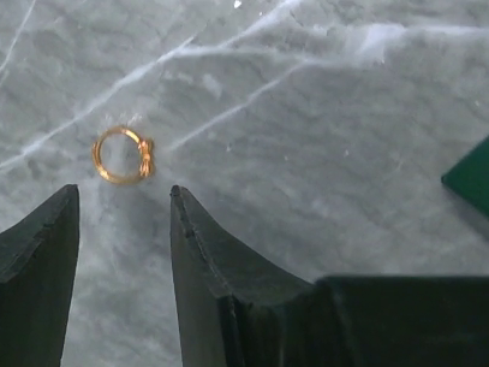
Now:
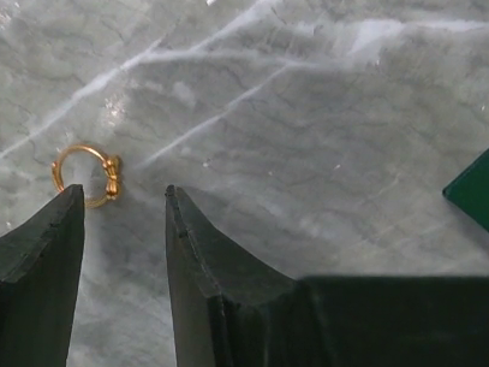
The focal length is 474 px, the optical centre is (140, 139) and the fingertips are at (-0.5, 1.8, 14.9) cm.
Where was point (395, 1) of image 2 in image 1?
[399, 8]
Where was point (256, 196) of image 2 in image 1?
[272, 179]
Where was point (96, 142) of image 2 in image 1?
[132, 126]
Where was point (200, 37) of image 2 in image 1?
[227, 36]
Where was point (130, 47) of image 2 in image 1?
[166, 43]
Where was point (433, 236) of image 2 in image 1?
[432, 219]
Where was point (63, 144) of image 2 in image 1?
[102, 128]
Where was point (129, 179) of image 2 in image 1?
[159, 160]
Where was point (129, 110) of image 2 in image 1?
[162, 98]
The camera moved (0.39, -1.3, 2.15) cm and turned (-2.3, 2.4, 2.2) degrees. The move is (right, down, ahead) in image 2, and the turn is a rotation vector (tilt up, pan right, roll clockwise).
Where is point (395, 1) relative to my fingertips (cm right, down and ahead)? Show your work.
Match in image 1: (399, 8)
Lens distortion: small
With the camera's turn undone = (399, 8) rotated by (2.3, -2.4, -2.2) degrees = (371, -19)
Disparity in x = 371 - 395 = -24 px
Pixels from centre = 371 - 140 = 231 px
Depth = (focal length · move right - pixels from centre · move ahead) / disparity = (474 · 0.39 - 231 · 2.15) / (-24) = (184.86 - 496.65) / (-24) = -311.79 / (-24) = 13.0 cm
Right of the camera = (x - centre x) · depth / focal length = (395 - 140) · 13.0 / 474 = 7.0 cm
Down from the camera = (y - centre y) · depth / focal length = (1 - 139) · 13.0 / 474 = -3.8 cm
Offset = (right, down, depth) - fingertips = (7.0, -3.8, 13.0) - (-0.5, 1.8, 14.9) = (7.5, -5.6, -1.9) cm
Between the fingers? no
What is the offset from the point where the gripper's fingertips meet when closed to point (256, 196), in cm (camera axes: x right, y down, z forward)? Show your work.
Match in image 1: (272, 179)
Lens distortion: small
With the camera's turn undone = (272, 179) rotated by (2.3, -2.4, -2.2) degrees = (252, 155)
Disparity in y = 155 - 196 = -41 px
Pixels from centre = 155 - 139 = 16 px
Depth = (focal length · move down - pixels from centre · move ahead) / disparity = (474 · (-1.3) - 16 · 2.15) / (-41) = (-616.2 - 34.4) / (-41) = -650.6 / (-41) = 15.9 cm
Right of the camera = (x - centre x) · depth / focal length = (256 - 140) · 15.9 / 474 = 3.9 cm
Down from the camera = (y - centre y) · depth / focal length = (196 - 139) · 15.9 / 474 = 1.9 cm
Offset = (right, down, depth) - fingertips = (3.9, 1.9, 15.9) - (-0.5, 1.8, 14.9) = (4.4, 0.1, 1.0) cm
Between the fingers? maybe
